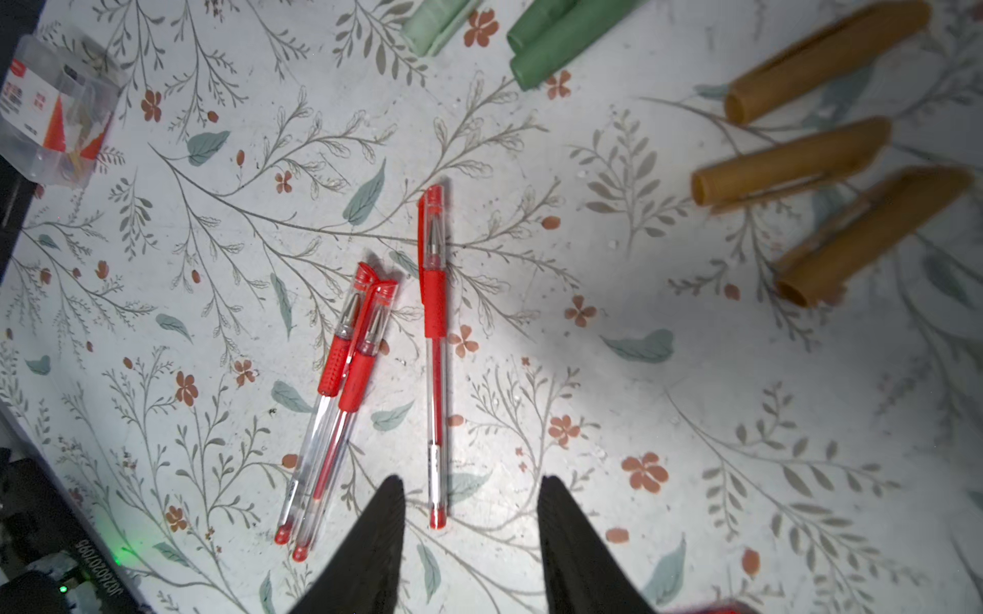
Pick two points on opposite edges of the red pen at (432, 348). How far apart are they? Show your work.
True size ≈ 14.7 cm
Opposite edges: (430, 187), (435, 528)
Size in pixels = √((435 - 430)² + (528 - 187)²) = 341 px
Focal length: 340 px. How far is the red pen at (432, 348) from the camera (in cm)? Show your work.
Depth = focal length × true size / size in pixels = 340 × 14.7 / 341 = 14.7 cm
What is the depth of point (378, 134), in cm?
17.2
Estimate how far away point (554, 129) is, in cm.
15.1
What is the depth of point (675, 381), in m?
0.14
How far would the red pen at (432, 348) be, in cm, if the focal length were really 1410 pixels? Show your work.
Depth = focal length × true size / size in pixels = 1410 × 14.7 / 341 = 60.8 cm
